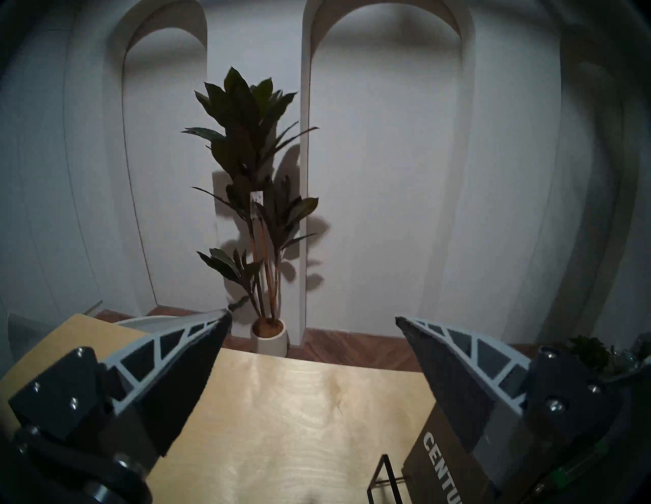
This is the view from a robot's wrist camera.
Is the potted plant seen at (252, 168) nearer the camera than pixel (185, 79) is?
Yes
